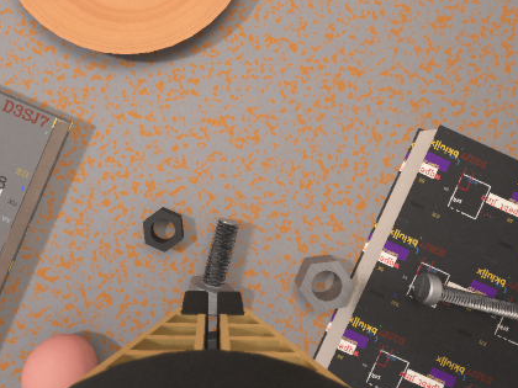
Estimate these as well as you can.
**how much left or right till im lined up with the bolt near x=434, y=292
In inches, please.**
right by 5.2

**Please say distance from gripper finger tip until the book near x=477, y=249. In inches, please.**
8.0

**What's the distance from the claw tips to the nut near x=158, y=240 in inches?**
5.0

